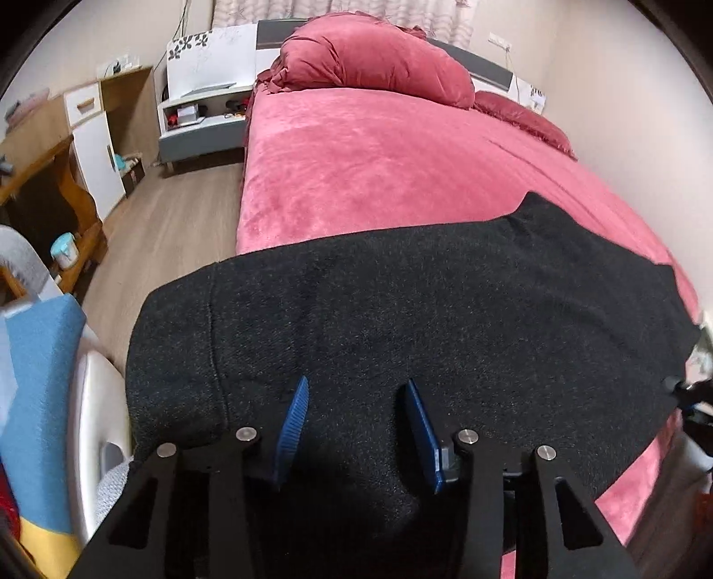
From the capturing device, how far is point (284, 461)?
70mm

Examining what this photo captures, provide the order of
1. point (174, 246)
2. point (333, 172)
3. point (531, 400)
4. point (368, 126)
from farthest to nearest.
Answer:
point (174, 246)
point (368, 126)
point (333, 172)
point (531, 400)

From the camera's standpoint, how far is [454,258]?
16.9 cm

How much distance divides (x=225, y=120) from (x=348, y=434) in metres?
1.550

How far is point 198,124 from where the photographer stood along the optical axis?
3.368 ft

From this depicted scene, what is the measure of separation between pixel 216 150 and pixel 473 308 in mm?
1529

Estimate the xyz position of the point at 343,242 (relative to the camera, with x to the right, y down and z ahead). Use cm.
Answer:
(-0.7, -4.2, 17.3)

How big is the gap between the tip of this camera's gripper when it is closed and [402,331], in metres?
0.033

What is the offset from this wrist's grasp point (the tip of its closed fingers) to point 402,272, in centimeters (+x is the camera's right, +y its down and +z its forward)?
(2.8, -5.5, 2.7)

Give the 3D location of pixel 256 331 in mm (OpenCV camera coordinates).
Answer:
(-47, 12, 124)

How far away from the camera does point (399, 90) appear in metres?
0.800

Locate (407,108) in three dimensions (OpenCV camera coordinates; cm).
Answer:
(14.7, -54.4, 58.8)

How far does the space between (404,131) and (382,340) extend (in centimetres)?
44.7

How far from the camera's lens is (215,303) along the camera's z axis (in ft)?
0.425

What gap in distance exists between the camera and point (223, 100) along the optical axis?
1102mm

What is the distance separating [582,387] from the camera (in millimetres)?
119

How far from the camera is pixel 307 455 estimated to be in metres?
0.093

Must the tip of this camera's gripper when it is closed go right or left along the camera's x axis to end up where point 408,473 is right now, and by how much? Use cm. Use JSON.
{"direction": "right", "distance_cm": 2.2}

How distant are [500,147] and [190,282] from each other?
26.85 inches

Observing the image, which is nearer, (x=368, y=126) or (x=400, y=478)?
(x=400, y=478)

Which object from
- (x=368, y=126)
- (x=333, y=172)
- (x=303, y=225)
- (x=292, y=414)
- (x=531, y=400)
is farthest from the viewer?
(x=368, y=126)

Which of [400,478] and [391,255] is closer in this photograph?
[400,478]

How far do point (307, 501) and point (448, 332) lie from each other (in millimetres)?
102

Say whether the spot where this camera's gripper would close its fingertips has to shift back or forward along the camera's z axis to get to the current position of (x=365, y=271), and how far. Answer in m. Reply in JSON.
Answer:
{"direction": "forward", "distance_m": 0.026}

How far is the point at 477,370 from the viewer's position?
12.1cm

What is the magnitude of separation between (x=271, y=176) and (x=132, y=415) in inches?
10.99

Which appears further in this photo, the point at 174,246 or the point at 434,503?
the point at 174,246
